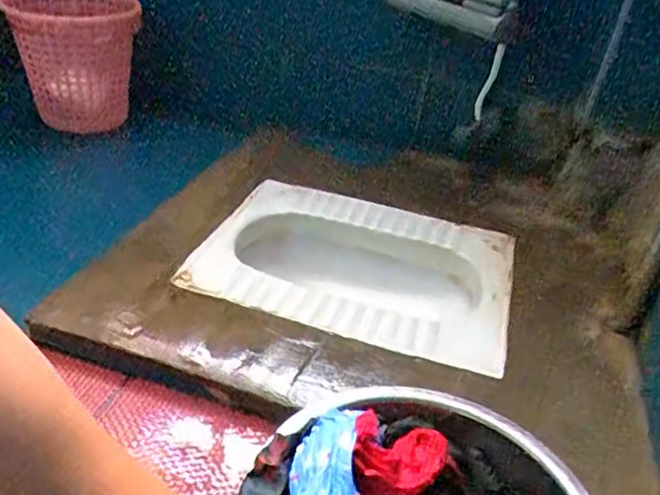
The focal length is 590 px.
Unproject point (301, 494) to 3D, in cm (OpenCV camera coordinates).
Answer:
(-2.4, 20.5, 48.9)

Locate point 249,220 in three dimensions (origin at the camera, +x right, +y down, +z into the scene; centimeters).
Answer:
(-15.3, -5.1, 112.0)

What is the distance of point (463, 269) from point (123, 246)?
535 mm

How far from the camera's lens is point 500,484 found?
1.975 ft

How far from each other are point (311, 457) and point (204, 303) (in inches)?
14.72

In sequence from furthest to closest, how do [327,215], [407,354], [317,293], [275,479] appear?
[327,215]
[317,293]
[407,354]
[275,479]

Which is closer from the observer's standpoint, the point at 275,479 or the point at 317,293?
the point at 275,479

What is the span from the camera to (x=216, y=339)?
808 mm

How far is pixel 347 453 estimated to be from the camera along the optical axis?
502mm

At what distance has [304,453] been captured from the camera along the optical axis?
1.747 ft

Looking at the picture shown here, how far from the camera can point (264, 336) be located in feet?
2.625

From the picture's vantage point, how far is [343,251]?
108.3 cm

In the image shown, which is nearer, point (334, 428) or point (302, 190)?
point (334, 428)

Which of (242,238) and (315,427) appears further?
(242,238)

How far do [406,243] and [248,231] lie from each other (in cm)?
31.1

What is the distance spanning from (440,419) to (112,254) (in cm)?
53.6

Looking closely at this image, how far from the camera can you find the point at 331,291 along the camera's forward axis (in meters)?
0.954

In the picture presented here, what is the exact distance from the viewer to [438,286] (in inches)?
38.75

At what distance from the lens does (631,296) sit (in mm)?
851

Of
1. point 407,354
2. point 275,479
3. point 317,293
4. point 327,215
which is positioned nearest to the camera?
point 275,479

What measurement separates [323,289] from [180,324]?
24.0 centimetres

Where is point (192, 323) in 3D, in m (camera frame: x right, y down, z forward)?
(-0.192, 0.106, 0.823)

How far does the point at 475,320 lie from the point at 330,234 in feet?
1.036
